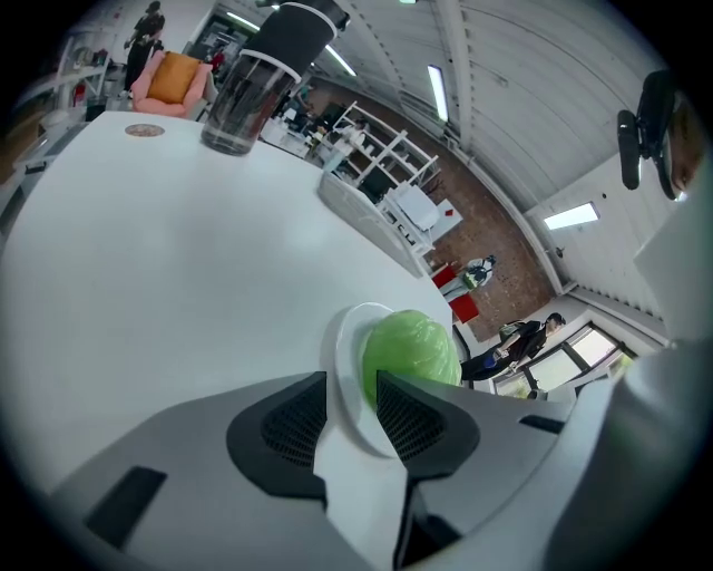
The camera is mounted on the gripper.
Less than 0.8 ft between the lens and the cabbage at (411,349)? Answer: yes
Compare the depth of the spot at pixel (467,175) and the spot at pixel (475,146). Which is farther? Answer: the spot at pixel (467,175)
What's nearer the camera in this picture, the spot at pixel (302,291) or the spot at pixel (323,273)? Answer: the spot at pixel (302,291)
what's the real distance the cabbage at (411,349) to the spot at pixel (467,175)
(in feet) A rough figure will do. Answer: 14 ft
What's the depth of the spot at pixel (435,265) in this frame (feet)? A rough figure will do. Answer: 12 ft
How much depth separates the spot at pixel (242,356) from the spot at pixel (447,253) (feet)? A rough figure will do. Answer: 11 ft
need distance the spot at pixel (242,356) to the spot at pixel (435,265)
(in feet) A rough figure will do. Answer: 13 ft
